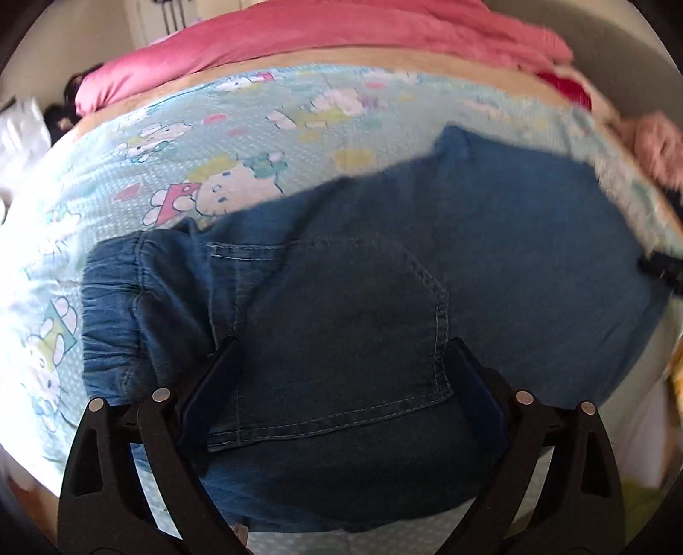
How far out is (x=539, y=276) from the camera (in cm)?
13.0

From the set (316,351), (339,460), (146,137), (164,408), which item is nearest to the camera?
(164,408)

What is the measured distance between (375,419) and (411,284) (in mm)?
65

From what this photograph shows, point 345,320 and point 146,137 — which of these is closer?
point 345,320

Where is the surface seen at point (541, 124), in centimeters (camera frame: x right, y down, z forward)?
(32.4, -24.0, 28.2)

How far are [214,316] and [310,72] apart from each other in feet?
1.252

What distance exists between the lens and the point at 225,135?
0.735 feet

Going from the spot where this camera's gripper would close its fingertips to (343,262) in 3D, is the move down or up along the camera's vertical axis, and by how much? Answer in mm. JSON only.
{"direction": "up", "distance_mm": 40}

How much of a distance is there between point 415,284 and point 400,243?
0.082 feet

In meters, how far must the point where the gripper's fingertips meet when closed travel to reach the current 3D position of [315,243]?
0.052

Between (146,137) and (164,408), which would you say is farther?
(146,137)

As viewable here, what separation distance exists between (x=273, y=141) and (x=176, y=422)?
0.227 meters

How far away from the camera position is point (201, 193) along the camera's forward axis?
7.05 inches

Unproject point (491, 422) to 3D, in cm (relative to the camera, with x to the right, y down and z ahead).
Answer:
(4.8, 4.8, 6.4)

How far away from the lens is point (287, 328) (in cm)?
11.3

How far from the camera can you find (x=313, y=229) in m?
0.138

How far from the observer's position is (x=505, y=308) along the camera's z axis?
0.393 ft

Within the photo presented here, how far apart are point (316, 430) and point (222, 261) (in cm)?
9.1

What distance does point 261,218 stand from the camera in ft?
0.458

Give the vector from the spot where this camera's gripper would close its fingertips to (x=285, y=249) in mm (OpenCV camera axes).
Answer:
(-28, -47, 0)

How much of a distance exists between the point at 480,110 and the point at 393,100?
13.1cm

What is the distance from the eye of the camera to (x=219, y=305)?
114 millimetres

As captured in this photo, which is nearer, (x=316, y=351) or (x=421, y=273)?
(x=316, y=351)

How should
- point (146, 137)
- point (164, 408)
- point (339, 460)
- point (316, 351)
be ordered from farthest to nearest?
point (146, 137), point (316, 351), point (339, 460), point (164, 408)

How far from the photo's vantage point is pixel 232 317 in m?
0.113

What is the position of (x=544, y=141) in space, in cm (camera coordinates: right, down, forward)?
(28.8, -18.5, 25.4)

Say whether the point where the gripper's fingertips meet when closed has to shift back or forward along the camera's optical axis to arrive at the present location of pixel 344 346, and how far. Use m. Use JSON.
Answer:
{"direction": "back", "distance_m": 0.022}
